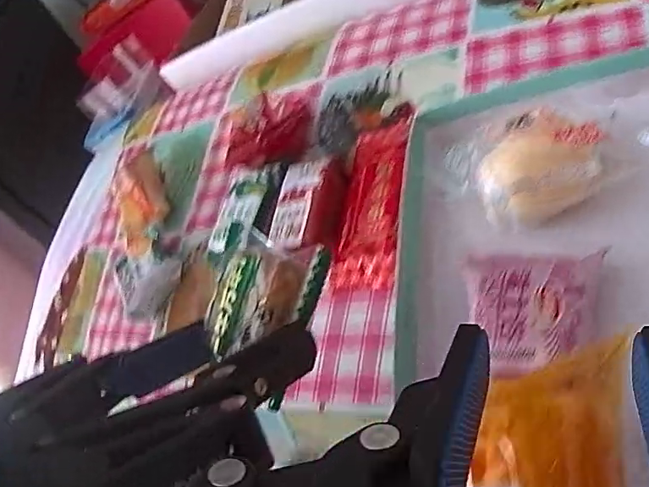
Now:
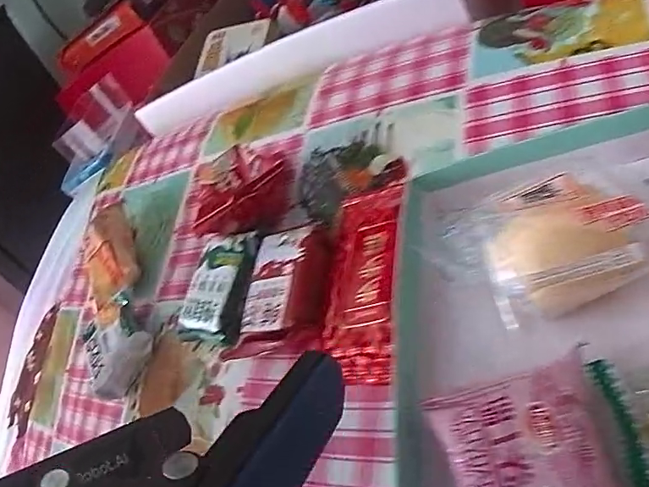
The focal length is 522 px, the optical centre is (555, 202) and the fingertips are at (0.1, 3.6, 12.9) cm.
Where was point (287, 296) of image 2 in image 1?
[307, 217]
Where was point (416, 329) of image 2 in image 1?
[417, 238]
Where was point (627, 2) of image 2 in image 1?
out of view
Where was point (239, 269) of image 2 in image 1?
[264, 197]
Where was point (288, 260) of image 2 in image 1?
[309, 186]
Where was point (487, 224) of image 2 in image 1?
[478, 150]
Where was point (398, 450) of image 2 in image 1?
[396, 340]
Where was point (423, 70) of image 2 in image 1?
[429, 27]
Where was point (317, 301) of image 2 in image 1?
[334, 220]
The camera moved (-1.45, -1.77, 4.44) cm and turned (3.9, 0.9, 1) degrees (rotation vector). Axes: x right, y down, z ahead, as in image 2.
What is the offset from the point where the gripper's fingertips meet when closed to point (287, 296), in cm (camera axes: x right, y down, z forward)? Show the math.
Match in image 1: (307, 217)
Lens distortion: too large to triangulate
Estimated depth ≈ 23.5 cm
Right of the camera ≈ -13.5 cm
Down from the camera ≈ 4.7 cm
From the fingertips = (right, down, depth) - fingertips = (-13.5, 4.7, 23.5) - (0.1, 3.6, 12.9) = (-13.6, 1.1, 10.6) cm
Between the fingers? no
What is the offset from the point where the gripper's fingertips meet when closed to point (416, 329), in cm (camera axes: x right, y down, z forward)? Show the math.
Match in image 1: (417, 238)
Lens distortion: too large to triangulate
Estimated depth ≈ 21.3 cm
Right of the camera ≈ -5.9 cm
Down from the camera ≈ 5.4 cm
From the fingertips = (right, down, depth) - fingertips = (-5.9, 5.4, 21.3) - (0.1, 3.6, 12.9) = (-6.0, 1.8, 8.4) cm
Between the fingers? no
